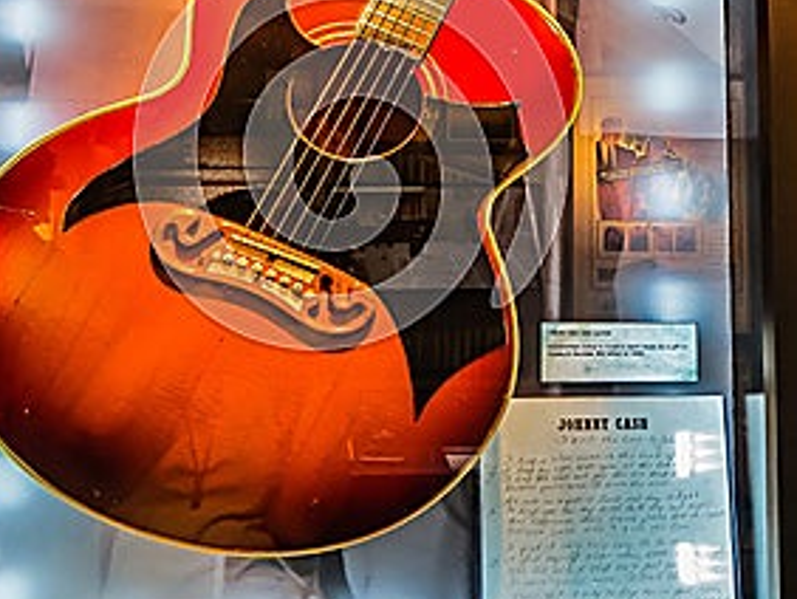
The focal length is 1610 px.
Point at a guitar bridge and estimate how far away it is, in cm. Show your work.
Pixel: (261, 275)
Opposite edges: (154, 230), (371, 323)
Size in pixels = √((371 - 154)² + (323 - 230)²) = 236 px
True size ≈ 21.2 cm
Distance from the camera = focal length · true size / size in pixels = 1610 · 21.2 / 236 = 144.6 cm
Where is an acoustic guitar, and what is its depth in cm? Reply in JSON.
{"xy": [303, 199], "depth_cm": 145.7}
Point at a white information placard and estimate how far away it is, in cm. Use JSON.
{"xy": [609, 555], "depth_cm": 147.5}
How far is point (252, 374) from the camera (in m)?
1.42
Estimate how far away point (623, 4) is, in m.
1.57
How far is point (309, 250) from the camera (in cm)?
145.2
